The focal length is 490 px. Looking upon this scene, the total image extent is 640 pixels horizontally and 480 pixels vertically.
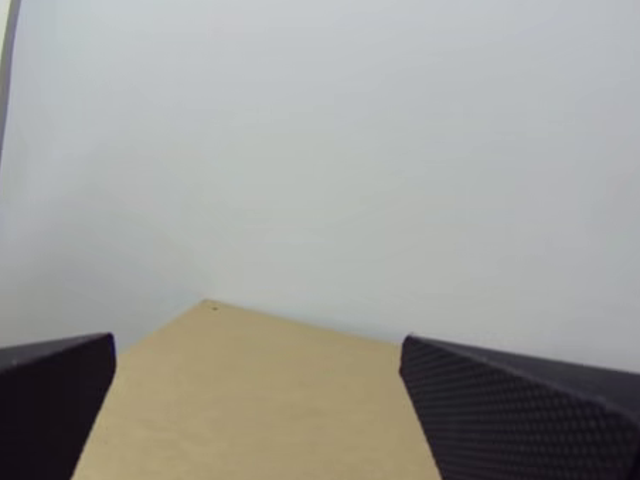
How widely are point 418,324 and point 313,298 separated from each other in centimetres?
13.1

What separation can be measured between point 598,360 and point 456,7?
468 mm

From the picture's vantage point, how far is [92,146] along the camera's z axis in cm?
61.3

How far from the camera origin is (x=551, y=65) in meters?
0.508

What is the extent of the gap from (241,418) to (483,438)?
315mm

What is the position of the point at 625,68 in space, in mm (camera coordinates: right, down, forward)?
(384, -202, 491)

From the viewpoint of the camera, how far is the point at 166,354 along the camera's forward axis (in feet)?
1.448

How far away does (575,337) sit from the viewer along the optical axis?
548 millimetres

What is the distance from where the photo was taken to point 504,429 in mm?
71

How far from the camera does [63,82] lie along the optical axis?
0.609 metres

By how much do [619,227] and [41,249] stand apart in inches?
31.44

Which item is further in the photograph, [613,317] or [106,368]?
[613,317]

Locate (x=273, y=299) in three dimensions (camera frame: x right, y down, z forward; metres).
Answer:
(-0.056, 0.073, 0.598)

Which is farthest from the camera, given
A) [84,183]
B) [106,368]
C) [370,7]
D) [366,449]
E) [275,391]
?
[84,183]

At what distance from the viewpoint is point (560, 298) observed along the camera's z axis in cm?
54.6

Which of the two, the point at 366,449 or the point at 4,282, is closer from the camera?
the point at 366,449

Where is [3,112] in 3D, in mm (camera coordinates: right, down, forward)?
(-497, -202, 640)

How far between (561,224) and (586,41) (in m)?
0.224

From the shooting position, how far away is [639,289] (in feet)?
1.733

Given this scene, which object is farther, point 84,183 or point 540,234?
point 84,183

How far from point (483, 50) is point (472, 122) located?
0.088 metres

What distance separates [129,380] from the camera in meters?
0.378

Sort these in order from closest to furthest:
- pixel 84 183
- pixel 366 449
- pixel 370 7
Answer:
pixel 366 449
pixel 370 7
pixel 84 183
